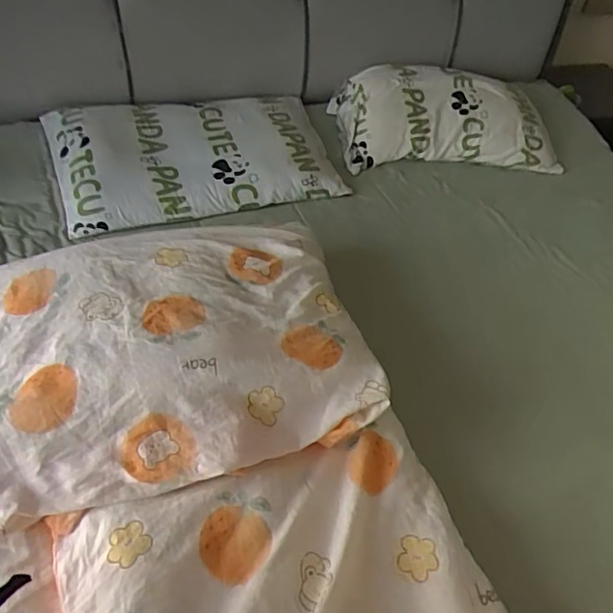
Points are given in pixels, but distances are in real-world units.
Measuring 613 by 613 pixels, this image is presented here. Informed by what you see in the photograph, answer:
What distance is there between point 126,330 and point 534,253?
33.76 inches

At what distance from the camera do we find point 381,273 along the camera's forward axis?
3.915 feet

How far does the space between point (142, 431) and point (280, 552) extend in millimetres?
237

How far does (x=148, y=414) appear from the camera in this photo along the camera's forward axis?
727mm

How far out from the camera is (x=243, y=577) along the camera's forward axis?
667 millimetres

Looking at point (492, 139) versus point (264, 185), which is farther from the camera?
point (492, 139)

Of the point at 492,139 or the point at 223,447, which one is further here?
the point at 492,139

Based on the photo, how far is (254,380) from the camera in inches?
30.50

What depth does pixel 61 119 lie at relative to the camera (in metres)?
1.305

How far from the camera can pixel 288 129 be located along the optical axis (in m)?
1.396

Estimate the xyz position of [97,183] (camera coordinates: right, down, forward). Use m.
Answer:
(-0.460, -0.271, 1.203)

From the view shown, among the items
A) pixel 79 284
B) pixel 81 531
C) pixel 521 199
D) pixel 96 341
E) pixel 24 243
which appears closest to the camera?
pixel 81 531

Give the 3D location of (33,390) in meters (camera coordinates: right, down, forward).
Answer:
(-0.360, 0.110, 0.722)

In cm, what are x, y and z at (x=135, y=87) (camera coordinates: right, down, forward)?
(-44.9, -57.6, 144.1)

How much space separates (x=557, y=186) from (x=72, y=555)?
4.635 feet

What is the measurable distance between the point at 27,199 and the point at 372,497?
99.2 cm

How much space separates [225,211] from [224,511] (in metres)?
0.732

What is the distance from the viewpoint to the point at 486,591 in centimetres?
70.1

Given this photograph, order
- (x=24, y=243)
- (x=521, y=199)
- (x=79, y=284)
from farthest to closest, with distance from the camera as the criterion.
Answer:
(x=521, y=199), (x=24, y=243), (x=79, y=284)

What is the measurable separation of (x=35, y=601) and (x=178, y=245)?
554 millimetres

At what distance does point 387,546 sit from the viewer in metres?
0.724

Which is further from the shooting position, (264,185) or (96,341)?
(264,185)

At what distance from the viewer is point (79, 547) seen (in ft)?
2.248
